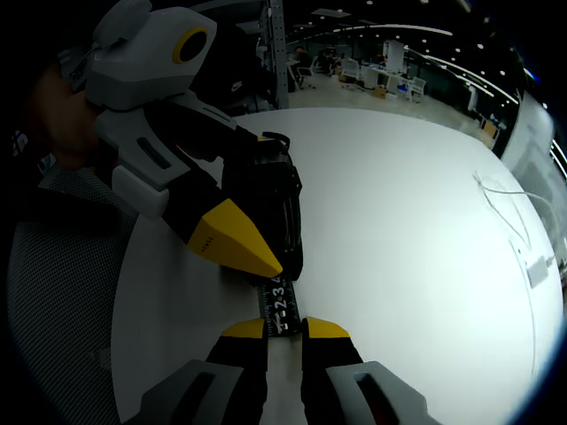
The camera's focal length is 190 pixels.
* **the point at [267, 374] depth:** 9.8 cm
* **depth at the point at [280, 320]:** 10.6 cm
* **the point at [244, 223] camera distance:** 9.6 cm
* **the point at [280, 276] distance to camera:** 12.3 cm
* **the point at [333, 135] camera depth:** 26.1 cm
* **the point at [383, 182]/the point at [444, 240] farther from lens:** the point at [383, 182]
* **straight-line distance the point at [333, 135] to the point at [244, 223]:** 23.5 cm
